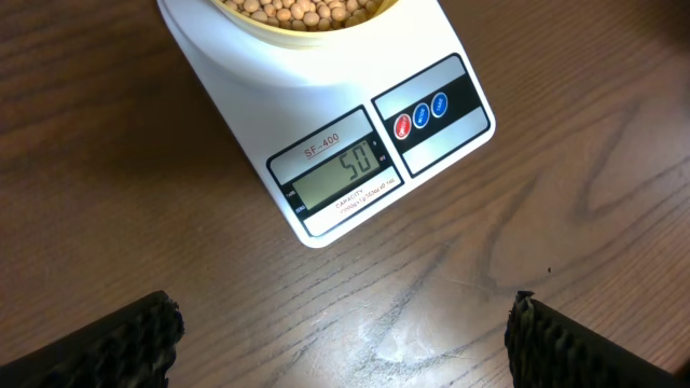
Input: Can you confirm the jaws are lined up with the scale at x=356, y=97 to within 2 cm?
a) No
b) Yes
Output: a
Input: would 30 cm of forward travel leave the gripper short of the scale
a) Yes
b) No
Output: b
